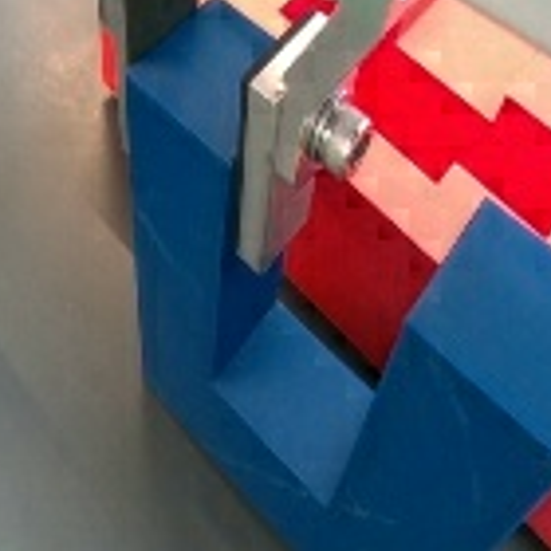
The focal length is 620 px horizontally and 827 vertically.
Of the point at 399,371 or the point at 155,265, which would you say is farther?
the point at 155,265

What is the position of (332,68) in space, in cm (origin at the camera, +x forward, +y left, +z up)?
(11.4, -1.0, 2.8)

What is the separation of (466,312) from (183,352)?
9.1 centimetres

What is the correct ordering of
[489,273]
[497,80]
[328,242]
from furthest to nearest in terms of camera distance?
[497,80]
[328,242]
[489,273]

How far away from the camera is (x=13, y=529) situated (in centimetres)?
17.8

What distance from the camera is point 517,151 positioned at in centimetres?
22.6

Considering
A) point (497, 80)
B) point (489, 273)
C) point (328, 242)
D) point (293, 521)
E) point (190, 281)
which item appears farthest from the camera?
point (497, 80)

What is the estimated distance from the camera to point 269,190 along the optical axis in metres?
0.13

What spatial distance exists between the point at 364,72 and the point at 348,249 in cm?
7.4

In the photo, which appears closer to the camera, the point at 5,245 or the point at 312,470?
the point at 312,470

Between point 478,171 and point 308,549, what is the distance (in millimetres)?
123

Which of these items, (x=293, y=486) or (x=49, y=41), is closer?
(x=293, y=486)

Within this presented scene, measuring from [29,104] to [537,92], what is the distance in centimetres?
19.4

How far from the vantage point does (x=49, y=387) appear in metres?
0.20

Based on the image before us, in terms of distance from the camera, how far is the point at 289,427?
17.6cm

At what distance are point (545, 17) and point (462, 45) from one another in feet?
0.59

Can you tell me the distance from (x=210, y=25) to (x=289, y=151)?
0.133 feet

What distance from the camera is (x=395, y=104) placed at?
0.821 ft

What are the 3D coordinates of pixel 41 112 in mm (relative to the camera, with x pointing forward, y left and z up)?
(252, 100, 53)

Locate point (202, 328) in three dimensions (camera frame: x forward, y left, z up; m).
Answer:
(0.167, 0.020, -0.011)

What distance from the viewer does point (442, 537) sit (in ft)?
0.45

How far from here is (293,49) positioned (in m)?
0.12

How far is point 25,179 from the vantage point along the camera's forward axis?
236 mm
